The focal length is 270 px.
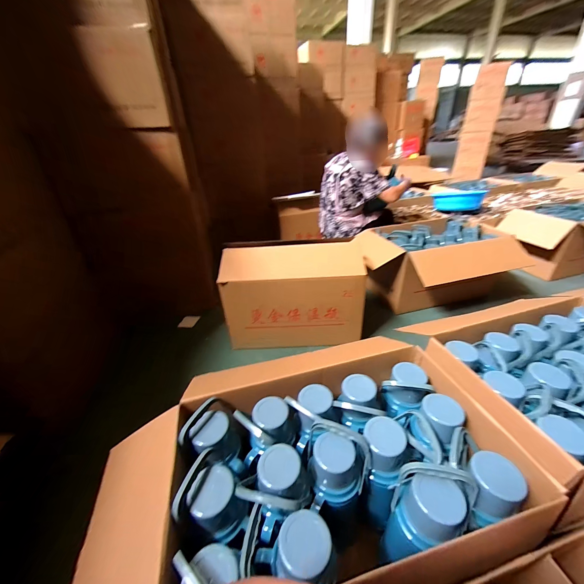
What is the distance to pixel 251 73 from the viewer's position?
2031mm

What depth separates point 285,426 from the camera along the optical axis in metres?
0.686

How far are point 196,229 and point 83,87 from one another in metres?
0.742

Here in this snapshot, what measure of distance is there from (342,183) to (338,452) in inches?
57.32

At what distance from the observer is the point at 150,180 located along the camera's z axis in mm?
1488

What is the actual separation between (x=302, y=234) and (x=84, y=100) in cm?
148.5

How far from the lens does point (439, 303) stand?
1.543 meters

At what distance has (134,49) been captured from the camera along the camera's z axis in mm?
1144

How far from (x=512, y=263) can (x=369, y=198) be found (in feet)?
2.792

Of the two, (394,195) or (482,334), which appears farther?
(394,195)

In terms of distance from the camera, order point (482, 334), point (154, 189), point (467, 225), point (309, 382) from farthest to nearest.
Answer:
1. point (467, 225)
2. point (154, 189)
3. point (482, 334)
4. point (309, 382)

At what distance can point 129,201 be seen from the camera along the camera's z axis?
139.8cm

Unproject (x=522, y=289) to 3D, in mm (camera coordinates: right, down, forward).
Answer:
(1394, -15, 1625)

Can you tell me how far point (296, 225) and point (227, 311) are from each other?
1116 millimetres

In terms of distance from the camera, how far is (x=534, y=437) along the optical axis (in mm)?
560

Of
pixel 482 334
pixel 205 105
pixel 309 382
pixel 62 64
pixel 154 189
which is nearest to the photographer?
pixel 309 382

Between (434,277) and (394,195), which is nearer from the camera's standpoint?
(434,277)

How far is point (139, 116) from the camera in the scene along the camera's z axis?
1.206m

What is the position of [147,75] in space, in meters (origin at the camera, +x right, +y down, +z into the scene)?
(-0.635, -0.951, 1.178)

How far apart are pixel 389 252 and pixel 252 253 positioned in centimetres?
70.3

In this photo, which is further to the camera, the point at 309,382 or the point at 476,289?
the point at 476,289

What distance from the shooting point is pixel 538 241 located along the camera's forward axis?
166.2 centimetres

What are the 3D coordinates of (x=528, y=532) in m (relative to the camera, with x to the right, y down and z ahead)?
(0.403, 0.409, 0.456)
